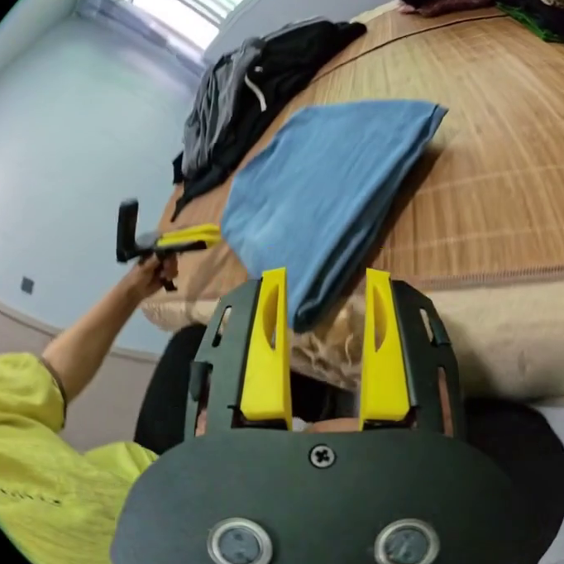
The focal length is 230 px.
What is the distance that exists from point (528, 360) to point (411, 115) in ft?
0.857

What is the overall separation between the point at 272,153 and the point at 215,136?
0.410 m

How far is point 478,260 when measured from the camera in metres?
0.126

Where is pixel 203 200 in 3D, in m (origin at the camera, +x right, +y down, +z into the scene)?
(-0.274, -0.273, 0.752)

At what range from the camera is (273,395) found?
66 mm

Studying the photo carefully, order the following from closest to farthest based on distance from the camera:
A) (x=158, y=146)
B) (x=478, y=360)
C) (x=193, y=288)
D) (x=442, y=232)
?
(x=478, y=360) < (x=442, y=232) < (x=193, y=288) < (x=158, y=146)

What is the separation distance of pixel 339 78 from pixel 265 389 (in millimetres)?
655

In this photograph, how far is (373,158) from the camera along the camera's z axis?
0.217m

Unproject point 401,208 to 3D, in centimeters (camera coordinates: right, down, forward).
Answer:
(11.2, -7.1, 19.3)

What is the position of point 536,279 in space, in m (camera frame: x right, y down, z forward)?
(0.164, -0.001, 0.090)

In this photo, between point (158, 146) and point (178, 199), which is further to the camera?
point (158, 146)

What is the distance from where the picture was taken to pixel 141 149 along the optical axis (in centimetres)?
150.8

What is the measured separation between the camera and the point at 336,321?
20.9cm

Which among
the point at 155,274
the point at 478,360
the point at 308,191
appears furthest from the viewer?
the point at 155,274

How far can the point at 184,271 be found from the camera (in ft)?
1.958

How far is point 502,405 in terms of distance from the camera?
116 millimetres

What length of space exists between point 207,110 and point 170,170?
1236 millimetres

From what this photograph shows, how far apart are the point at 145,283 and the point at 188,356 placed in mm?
155

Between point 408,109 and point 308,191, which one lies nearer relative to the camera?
point 408,109

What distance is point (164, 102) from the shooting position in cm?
158.1

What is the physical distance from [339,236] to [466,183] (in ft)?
0.421

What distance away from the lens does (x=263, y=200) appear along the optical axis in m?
0.367

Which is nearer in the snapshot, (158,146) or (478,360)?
(478,360)
